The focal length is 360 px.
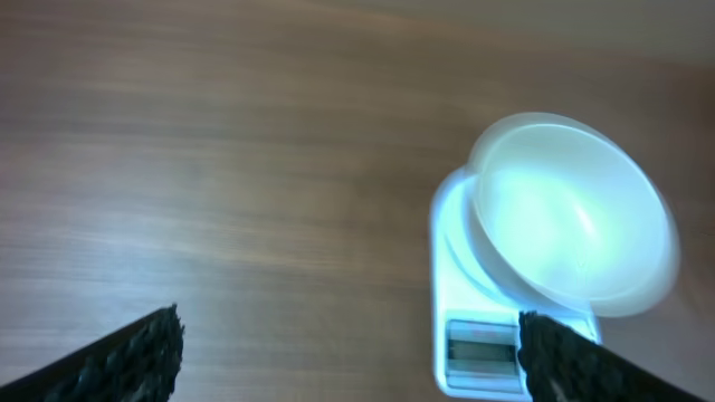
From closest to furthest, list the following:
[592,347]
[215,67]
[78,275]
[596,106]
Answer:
[592,347] < [78,275] < [215,67] < [596,106]

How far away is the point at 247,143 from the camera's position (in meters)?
0.395

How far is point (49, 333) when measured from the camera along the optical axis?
0.297 metres

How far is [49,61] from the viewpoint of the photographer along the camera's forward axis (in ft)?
1.338

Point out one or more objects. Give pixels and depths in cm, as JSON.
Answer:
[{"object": "bowl", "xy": [570, 212], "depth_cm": 35.3}, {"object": "scale", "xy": [469, 334], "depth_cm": 31.6}]

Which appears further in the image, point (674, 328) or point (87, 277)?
point (674, 328)

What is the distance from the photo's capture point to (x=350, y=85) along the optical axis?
446 mm

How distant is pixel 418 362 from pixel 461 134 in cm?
26.1

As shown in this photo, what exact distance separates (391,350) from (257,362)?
117 mm

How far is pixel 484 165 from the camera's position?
0.307 metres

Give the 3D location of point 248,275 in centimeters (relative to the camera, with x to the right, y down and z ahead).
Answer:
(-10.2, 6.8, 33.6)

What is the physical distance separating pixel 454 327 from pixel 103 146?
0.391 m

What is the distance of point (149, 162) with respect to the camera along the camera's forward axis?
0.371m

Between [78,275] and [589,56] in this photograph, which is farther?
[589,56]

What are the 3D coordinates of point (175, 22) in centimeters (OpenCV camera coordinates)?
(-23.1, -22.8, 45.6)

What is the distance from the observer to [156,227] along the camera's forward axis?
34.4 centimetres

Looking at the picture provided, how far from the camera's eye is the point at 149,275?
32.6 cm
